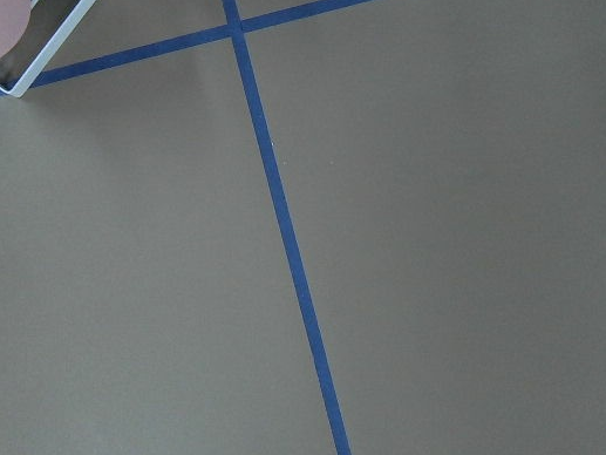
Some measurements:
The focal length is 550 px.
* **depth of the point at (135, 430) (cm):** 41.2
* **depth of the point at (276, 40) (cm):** 40.8
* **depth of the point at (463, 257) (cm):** 41.2
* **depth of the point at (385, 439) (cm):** 41.4
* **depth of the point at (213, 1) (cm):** 40.7
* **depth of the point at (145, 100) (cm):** 40.7
